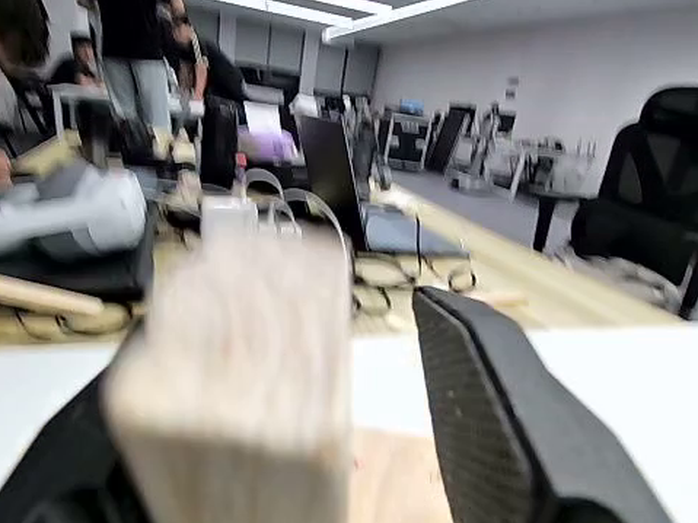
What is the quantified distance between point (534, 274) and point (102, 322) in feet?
2.469

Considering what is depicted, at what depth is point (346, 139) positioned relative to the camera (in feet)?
2.482

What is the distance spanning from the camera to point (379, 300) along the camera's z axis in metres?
0.645

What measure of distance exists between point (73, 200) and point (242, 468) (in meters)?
0.533

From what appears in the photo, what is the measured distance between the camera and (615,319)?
717 mm

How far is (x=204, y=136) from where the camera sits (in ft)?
3.423

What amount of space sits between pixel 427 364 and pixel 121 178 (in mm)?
571

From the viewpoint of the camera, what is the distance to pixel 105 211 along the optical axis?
50.1cm

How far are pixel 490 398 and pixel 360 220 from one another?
72.8 centimetres

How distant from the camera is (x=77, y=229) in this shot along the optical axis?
49.0 centimetres

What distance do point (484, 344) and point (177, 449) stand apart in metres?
0.046

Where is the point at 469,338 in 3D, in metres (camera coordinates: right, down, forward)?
(0.019, 0.012, 0.071)

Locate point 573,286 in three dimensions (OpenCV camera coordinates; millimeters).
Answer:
(417, 47, 843)

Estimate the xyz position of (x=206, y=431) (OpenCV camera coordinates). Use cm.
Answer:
(-1.8, 2.2, 5.4)

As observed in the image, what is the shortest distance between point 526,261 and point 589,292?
0.520 ft

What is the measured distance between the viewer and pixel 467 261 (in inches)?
35.28

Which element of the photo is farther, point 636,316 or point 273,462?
point 636,316

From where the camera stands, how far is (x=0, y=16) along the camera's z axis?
0.744 m

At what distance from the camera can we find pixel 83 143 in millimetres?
1095
